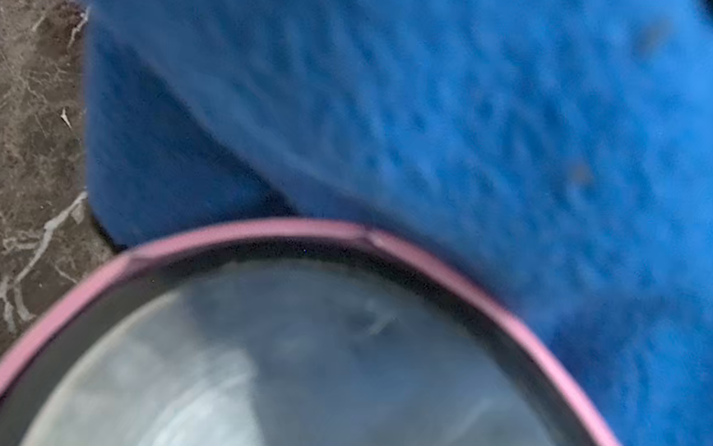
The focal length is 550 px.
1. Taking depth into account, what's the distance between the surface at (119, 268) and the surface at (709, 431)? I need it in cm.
approx. 8.0 cm
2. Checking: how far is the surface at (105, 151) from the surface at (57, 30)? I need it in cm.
approx. 38.8 cm
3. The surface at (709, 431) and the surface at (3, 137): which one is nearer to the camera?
the surface at (709, 431)
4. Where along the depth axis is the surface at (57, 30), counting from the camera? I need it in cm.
approx. 39.8 cm
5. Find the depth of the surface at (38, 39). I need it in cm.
approx. 39.0 cm
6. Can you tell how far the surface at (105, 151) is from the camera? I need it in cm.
approx. 8.9 cm
